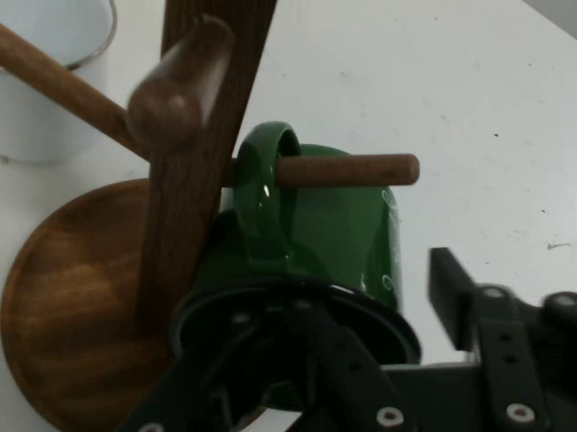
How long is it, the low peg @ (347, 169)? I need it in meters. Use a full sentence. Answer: In the real world, the longest dimension of the low peg @ (347, 169) is about 0.042 meters.
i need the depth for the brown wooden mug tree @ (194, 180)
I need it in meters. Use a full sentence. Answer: From the lens, the brown wooden mug tree @ (194, 180) is about 0.158 meters away.
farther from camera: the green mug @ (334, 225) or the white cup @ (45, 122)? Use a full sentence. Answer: Of the green mug @ (334, 225) and the white cup @ (45, 122), the one farther from the camera is the white cup.
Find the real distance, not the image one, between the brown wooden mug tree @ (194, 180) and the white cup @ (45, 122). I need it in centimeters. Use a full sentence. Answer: Going straight from the brown wooden mug tree @ (194, 180) to the white cup @ (45, 122) covers 14.8 centimeters.
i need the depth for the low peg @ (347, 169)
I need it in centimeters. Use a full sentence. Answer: Measured from the camera, the low peg @ (347, 169) is 16.0 centimeters away.
